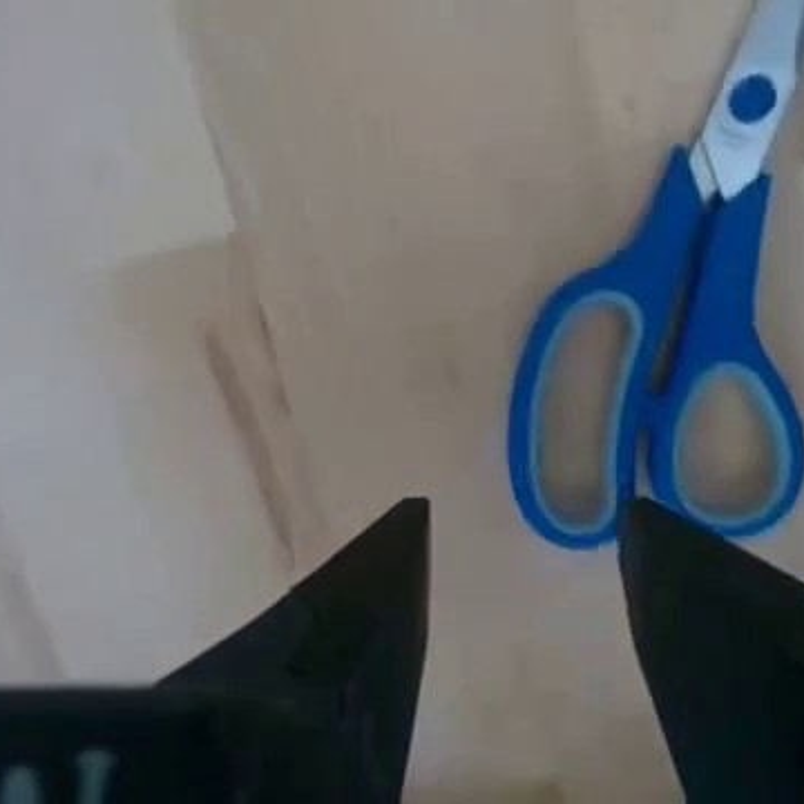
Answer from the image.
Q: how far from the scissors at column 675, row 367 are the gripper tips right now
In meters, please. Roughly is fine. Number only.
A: 0.10
